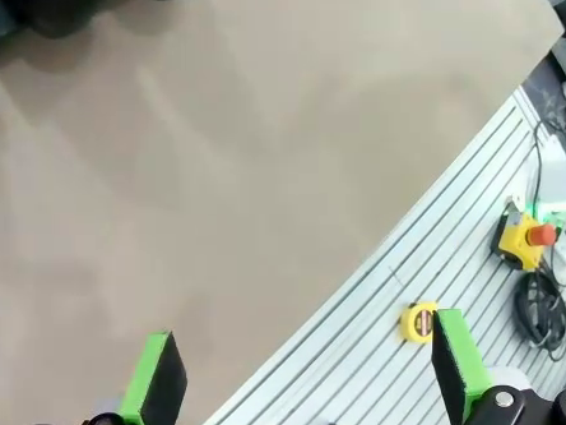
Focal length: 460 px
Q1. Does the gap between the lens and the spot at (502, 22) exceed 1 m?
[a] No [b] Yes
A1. a

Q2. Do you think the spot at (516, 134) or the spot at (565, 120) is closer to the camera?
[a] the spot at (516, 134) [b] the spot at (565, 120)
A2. a

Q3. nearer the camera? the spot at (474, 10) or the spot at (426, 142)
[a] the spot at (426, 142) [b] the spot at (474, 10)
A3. a

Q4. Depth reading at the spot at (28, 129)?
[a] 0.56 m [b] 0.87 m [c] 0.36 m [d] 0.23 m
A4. c

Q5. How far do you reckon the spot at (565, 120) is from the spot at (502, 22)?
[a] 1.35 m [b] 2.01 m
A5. b

